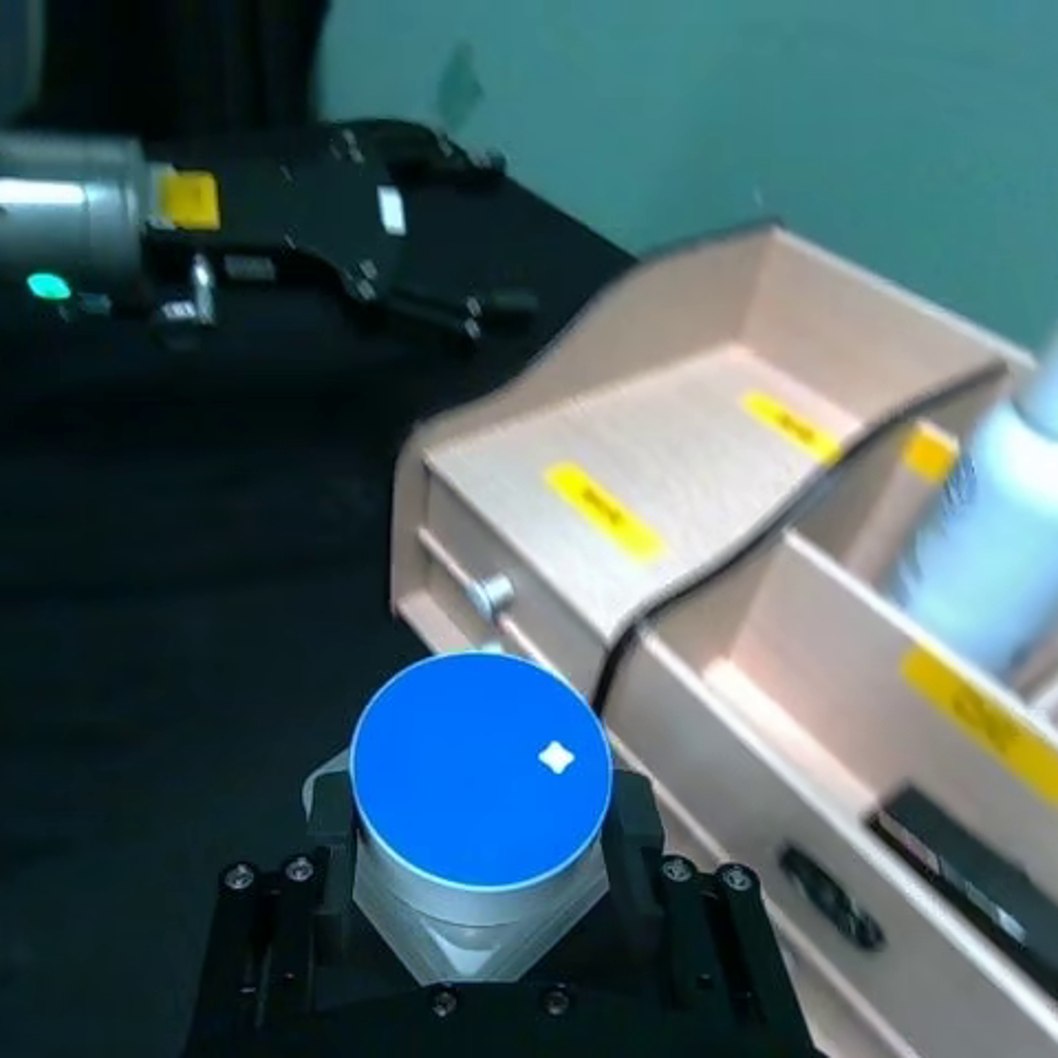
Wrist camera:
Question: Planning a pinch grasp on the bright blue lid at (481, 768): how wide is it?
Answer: About 1.8in

